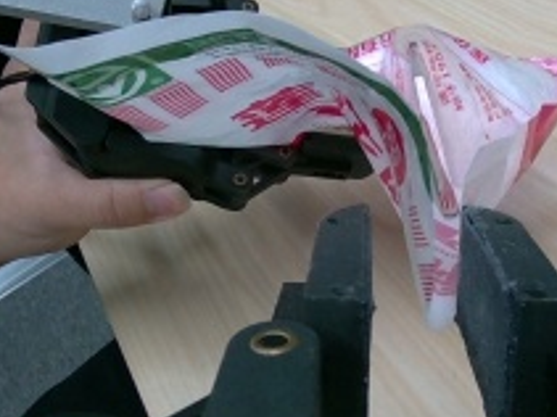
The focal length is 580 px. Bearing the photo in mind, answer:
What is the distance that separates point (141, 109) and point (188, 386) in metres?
0.17

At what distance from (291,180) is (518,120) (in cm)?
18.4

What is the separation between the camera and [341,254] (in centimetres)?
8.6

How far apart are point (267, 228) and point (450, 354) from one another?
13.0cm

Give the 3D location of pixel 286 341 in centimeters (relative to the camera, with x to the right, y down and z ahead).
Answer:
(0.1, 1.7, 7.2)

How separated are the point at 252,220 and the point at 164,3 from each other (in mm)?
178

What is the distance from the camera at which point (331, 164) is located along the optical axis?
23.6 centimetres

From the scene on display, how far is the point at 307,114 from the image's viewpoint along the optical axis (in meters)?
0.18

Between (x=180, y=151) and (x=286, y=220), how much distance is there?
119mm

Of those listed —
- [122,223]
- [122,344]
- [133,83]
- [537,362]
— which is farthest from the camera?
[122,344]

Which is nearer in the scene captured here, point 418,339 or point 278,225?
point 418,339

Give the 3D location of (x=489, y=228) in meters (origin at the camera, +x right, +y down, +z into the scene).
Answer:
(0.035, 0.003, 0.090)

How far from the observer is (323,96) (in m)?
0.18

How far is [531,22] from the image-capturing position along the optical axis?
352 mm

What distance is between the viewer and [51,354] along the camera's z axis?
1195mm

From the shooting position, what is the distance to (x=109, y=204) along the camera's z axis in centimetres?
23.5

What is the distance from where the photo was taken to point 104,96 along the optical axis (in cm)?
16.3

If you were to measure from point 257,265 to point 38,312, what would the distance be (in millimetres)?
1089

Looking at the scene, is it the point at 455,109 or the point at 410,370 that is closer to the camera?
the point at 455,109

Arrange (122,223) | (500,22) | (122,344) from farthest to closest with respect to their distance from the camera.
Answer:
(500,22)
(122,344)
(122,223)

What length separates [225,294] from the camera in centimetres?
31.4

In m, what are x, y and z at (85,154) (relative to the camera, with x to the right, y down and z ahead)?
(-0.067, -0.019, 0.215)

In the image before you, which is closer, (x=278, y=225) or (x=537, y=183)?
(x=537, y=183)
